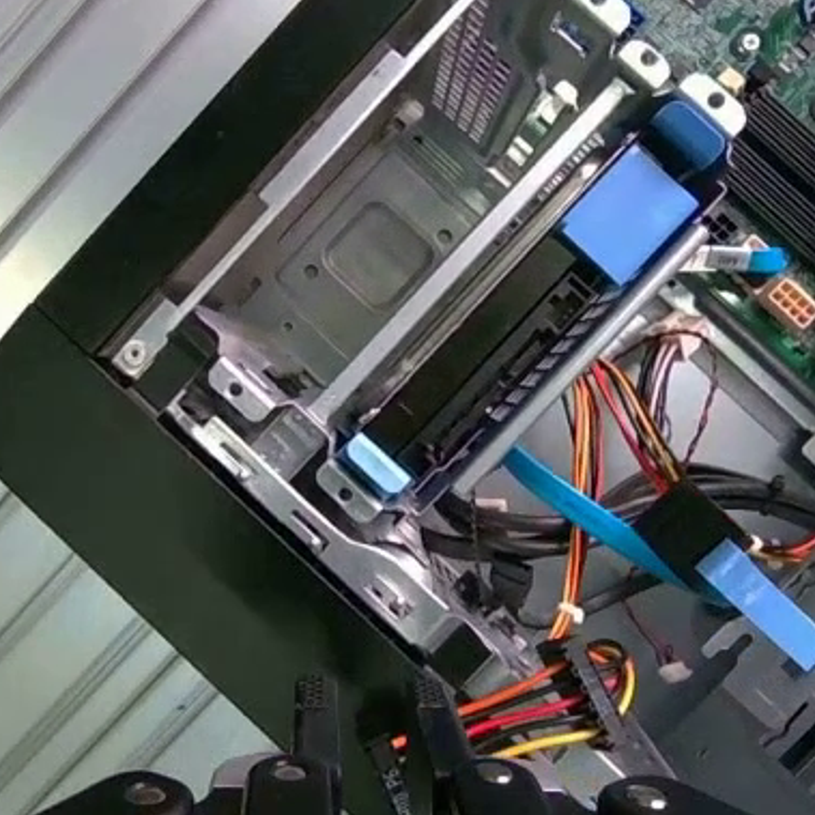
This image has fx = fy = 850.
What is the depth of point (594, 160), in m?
0.203
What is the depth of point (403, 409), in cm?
20.4
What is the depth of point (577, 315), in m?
0.201
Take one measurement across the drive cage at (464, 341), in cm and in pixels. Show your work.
Real span ≈ 14.0 cm
Edges: (293, 533), (705, 73)
Apparent span = √((705 − 293)² + (533 − 73)²) = 618 px
